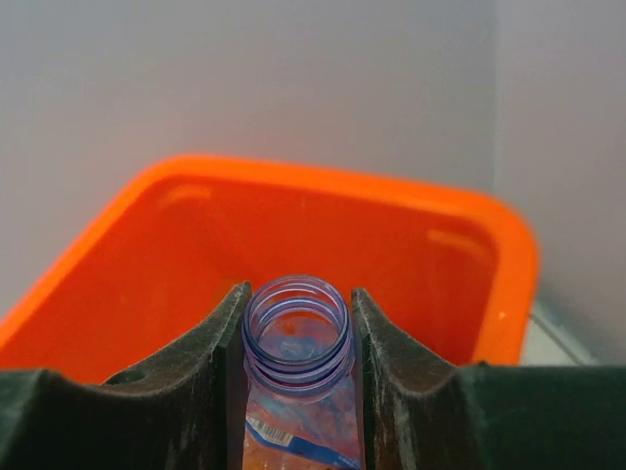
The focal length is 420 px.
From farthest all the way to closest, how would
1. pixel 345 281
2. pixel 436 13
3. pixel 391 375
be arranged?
pixel 436 13, pixel 345 281, pixel 391 375

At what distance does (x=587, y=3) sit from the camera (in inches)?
11.68

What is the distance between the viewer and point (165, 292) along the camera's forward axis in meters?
0.365

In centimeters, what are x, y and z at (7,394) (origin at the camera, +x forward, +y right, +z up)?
(3.5, -2.6, -1.3)

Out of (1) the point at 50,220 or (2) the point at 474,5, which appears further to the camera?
(2) the point at 474,5

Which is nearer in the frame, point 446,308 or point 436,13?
point 446,308

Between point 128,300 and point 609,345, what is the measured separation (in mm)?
516

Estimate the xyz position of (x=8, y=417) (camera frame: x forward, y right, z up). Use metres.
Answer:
(0.035, -0.026, -0.015)

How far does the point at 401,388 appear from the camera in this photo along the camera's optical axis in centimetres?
6.2

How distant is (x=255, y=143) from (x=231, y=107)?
42 millimetres

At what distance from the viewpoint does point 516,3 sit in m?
0.352

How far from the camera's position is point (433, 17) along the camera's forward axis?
1.257 ft

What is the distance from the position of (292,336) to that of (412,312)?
0.698 ft

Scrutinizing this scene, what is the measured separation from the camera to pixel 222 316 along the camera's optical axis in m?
0.115

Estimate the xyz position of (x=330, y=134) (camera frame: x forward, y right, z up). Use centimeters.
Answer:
(41.4, 1.7, 9.8)

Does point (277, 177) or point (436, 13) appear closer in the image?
point (277, 177)

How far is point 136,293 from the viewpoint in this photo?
1.123 feet

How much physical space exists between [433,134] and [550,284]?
0.821ft

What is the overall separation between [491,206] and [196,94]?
24.3cm

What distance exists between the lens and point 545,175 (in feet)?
1.408

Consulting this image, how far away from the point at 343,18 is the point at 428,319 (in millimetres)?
255

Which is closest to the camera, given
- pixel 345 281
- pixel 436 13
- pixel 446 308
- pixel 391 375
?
pixel 391 375

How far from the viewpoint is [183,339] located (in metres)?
0.100
